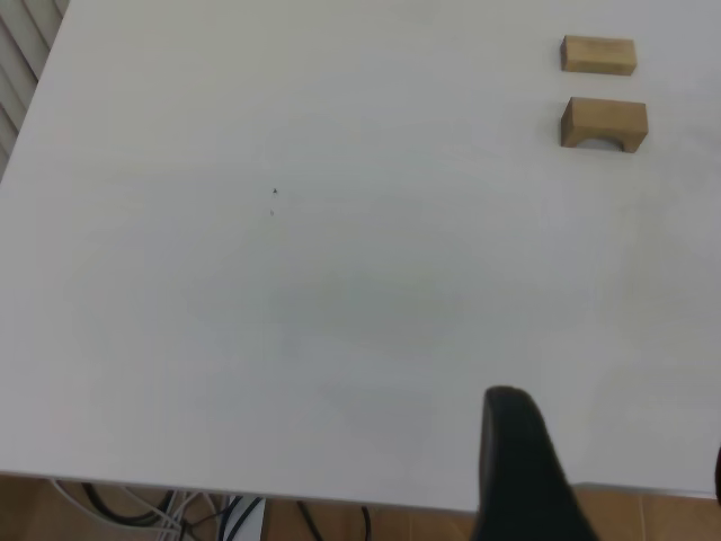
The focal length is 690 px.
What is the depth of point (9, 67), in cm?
64.0
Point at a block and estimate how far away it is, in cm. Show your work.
Pixel: (589, 118)
Edge pixels: (561, 121), (646, 128)
Span in pixels = √((646 − 561)² + (128 − 121)²) = 85 px
Physical span ≈ 6.6 cm
Depth = focal length × physical span ÷ span in pixels = 690 × 6.6 ÷ 85 = 53.6 cm
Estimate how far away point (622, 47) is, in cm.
60.9
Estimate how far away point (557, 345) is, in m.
0.496
